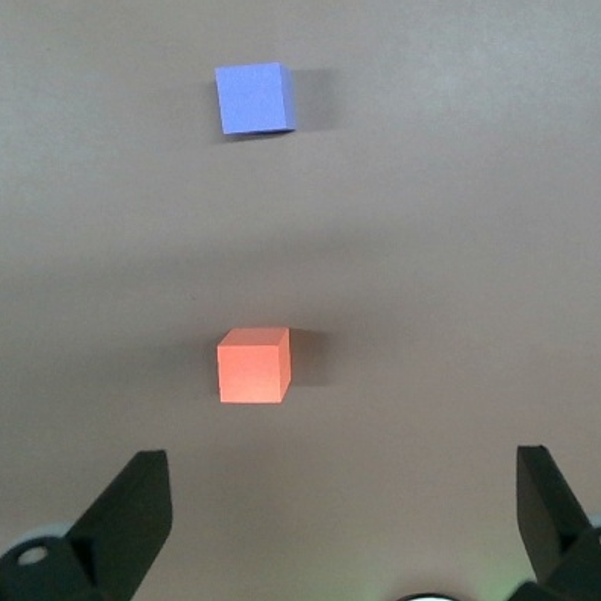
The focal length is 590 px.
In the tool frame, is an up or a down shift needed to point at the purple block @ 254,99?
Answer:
up
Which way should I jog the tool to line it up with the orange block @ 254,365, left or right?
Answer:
left
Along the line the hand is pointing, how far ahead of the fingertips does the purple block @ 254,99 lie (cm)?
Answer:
around 39.2cm
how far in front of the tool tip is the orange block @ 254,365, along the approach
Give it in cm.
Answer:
around 41.1cm
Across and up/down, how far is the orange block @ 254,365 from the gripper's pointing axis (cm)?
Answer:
left by 11.2cm; down by 11.1cm
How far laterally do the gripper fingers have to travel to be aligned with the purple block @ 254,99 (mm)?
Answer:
left by 102mm
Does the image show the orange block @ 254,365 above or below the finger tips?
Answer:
above
